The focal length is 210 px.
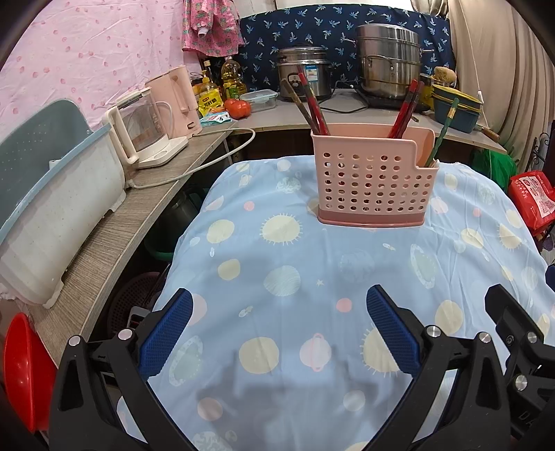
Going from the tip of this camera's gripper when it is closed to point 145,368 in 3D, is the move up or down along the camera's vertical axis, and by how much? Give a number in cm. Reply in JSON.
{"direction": "down", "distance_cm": 1.8}

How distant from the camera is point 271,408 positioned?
6.31 inches

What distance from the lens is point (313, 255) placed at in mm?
298

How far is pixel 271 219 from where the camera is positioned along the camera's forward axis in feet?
1.190

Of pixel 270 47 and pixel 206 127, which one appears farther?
pixel 270 47

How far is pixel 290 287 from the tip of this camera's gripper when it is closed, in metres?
0.146

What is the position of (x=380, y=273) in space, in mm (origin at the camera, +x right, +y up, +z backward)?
(136, -64, -256)

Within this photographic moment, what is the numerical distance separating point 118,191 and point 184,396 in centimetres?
41.5

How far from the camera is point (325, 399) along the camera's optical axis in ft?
0.528

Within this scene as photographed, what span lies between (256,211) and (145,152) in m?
0.379

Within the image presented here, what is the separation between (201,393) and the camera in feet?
0.571

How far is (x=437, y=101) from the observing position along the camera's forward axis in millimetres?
521

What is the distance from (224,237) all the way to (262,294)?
0.431 feet

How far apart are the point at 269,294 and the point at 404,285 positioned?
178 millimetres

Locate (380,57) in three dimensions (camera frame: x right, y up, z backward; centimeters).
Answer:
(37.7, 62.0, -53.5)

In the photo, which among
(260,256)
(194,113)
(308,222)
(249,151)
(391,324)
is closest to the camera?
(391,324)

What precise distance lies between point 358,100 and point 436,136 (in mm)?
420

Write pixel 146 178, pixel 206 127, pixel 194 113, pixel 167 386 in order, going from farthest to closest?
pixel 206 127 → pixel 194 113 → pixel 146 178 → pixel 167 386

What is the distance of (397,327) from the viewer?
0.241 ft

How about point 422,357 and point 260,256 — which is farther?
point 260,256

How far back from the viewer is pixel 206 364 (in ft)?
0.664

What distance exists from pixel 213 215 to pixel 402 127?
35.7cm

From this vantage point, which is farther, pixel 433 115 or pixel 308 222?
pixel 433 115

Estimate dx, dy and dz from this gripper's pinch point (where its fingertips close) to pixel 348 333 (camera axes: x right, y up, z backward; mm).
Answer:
(80, -87, -80)

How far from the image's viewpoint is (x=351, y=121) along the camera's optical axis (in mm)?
589

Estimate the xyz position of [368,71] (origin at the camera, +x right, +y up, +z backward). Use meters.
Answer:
(0.358, 0.605, -0.624)

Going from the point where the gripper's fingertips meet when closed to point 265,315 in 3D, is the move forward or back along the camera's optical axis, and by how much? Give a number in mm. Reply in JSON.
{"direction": "forward", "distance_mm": 113}
